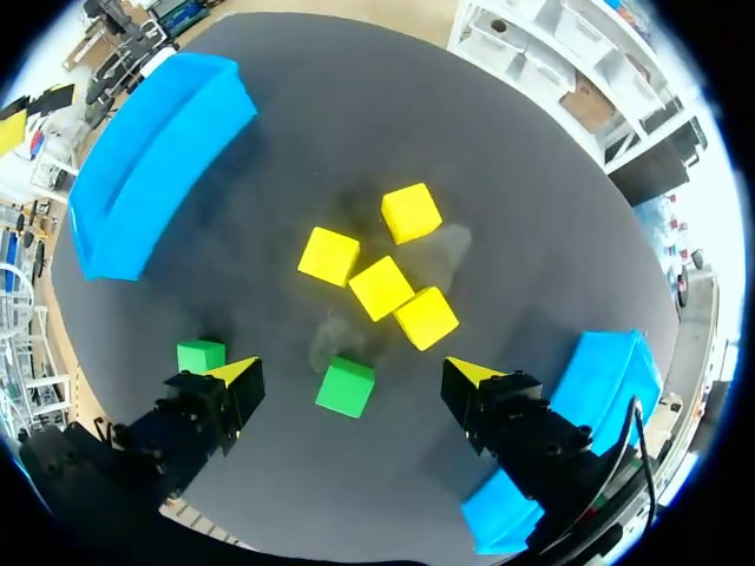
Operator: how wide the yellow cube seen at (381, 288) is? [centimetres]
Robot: 2.9 cm
